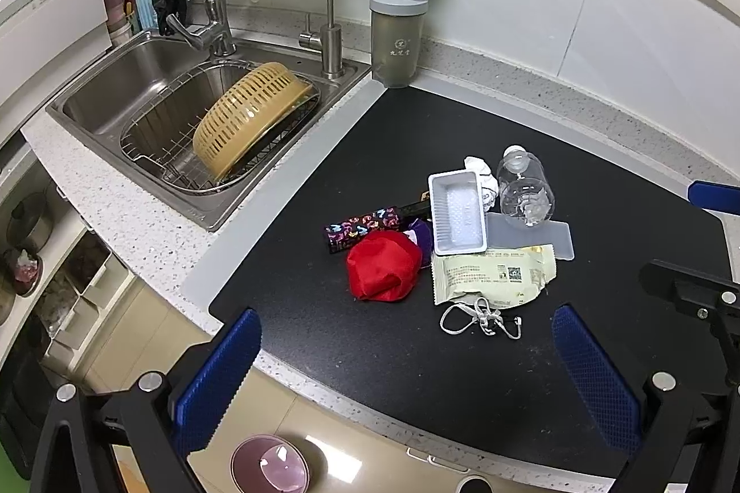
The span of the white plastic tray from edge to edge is 2 in.
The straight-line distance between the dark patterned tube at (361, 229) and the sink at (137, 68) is 35 in.
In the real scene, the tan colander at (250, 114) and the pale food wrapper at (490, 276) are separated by 13 in, point to point.
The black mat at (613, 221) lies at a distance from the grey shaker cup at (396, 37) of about 16 in.
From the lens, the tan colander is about 16 in away.
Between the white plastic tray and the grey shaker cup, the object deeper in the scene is the grey shaker cup.
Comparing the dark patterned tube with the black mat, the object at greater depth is the black mat.
